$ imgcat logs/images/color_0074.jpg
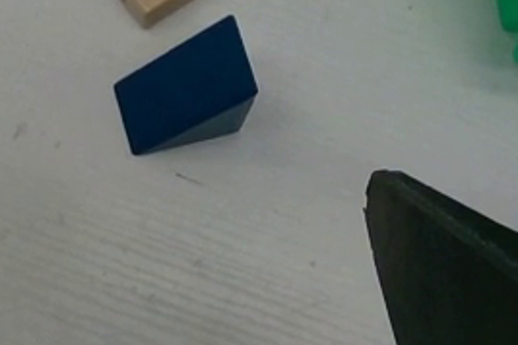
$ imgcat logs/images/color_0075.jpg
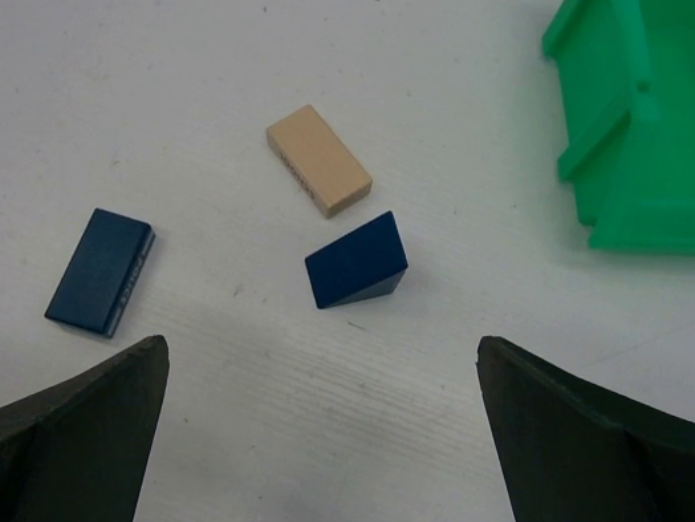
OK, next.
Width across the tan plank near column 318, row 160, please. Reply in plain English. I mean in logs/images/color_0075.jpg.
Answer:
Best guess: 3.1 cm.
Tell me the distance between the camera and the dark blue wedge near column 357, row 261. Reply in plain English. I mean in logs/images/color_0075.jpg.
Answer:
24.7 cm from the camera.
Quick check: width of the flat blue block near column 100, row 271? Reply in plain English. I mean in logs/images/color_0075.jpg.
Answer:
I'd put it at 3.2 cm.
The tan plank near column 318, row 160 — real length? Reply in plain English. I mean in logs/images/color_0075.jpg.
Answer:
6.0 cm, roughly.
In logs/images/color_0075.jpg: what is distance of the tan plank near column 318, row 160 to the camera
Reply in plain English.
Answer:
Somewhere near 27.4 cm.
